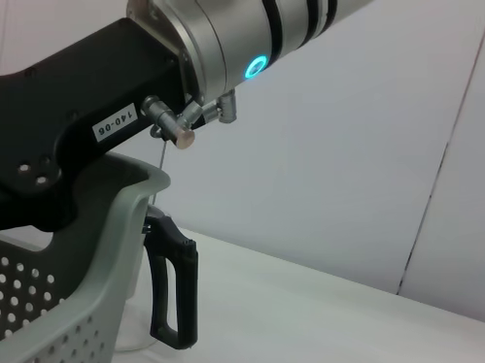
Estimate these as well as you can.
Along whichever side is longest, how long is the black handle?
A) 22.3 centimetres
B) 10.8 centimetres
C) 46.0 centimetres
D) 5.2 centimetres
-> B
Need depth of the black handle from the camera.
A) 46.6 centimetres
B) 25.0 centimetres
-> A
